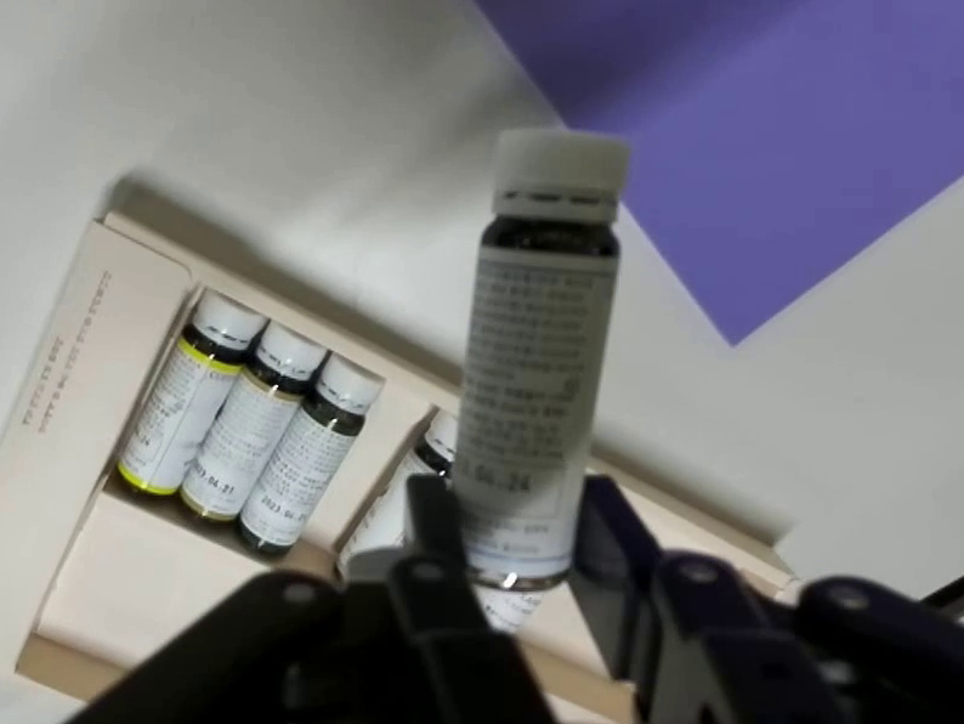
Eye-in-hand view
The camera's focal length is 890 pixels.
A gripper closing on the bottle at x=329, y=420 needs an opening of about 2.2 centimetres.
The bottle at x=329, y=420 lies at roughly 30.8 centimetres from the camera.
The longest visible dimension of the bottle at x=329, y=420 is 7.9 centimetres.
